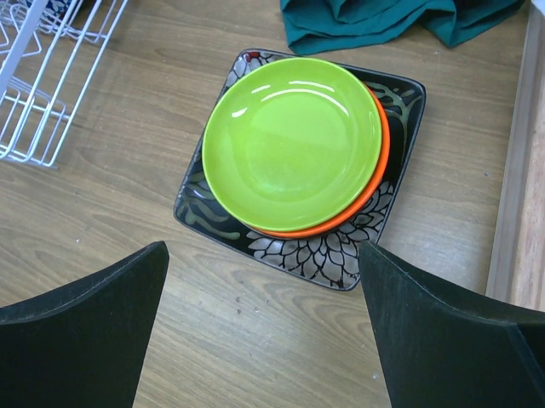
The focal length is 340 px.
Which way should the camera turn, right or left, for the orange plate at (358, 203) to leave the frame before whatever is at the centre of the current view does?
left
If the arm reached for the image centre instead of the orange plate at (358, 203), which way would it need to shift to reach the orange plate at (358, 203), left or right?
right
